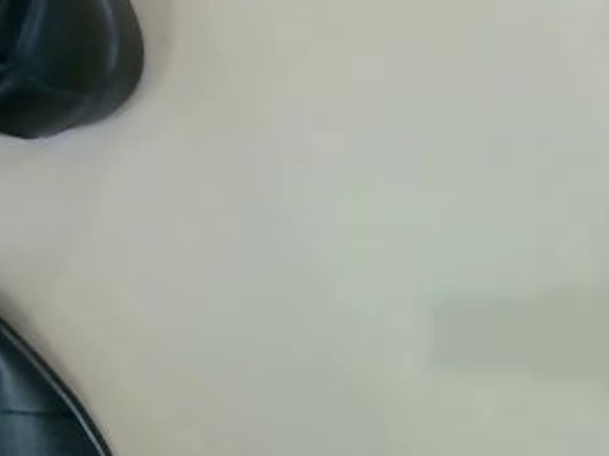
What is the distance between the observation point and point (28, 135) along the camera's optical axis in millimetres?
297

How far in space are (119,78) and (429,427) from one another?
0.186 meters

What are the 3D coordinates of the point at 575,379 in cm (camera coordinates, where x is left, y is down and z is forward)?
(-10.5, 5.8, 30.6)

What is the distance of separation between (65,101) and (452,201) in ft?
0.487

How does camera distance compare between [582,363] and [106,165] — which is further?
[106,165]

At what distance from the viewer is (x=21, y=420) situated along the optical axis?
33.3 cm

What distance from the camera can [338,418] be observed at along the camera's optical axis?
331 millimetres

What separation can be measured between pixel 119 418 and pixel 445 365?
14.7 cm

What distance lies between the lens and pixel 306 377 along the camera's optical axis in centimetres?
33.3

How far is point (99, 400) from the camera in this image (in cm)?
35.9

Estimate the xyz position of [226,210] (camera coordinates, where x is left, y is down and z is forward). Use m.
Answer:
(0.031, -0.007, 0.334)

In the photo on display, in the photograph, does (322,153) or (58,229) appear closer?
(322,153)

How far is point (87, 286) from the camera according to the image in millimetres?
354

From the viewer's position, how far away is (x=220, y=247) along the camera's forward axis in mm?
336

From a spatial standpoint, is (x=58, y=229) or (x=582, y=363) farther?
(x=58, y=229)

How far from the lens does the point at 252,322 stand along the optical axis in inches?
13.24

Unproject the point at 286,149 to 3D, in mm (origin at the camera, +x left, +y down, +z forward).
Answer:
(8, -31, 325)

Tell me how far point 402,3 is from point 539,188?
8.8cm

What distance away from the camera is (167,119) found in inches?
13.26

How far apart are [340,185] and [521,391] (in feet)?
0.352

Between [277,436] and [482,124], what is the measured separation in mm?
152
